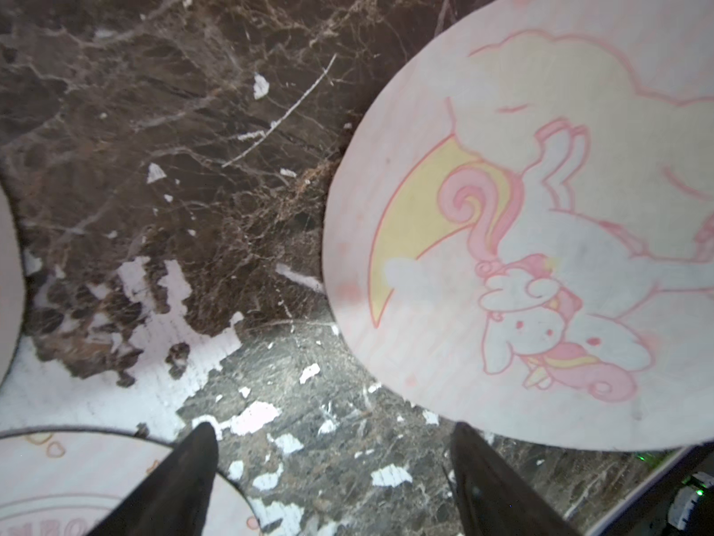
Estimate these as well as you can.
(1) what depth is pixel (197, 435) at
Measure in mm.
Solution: 83
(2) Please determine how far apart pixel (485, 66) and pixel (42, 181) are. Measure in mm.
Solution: 160
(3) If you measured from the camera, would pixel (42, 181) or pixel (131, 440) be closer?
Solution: pixel (42, 181)
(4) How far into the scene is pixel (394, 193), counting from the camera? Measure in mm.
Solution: 131
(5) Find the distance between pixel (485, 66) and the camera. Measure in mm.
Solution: 112
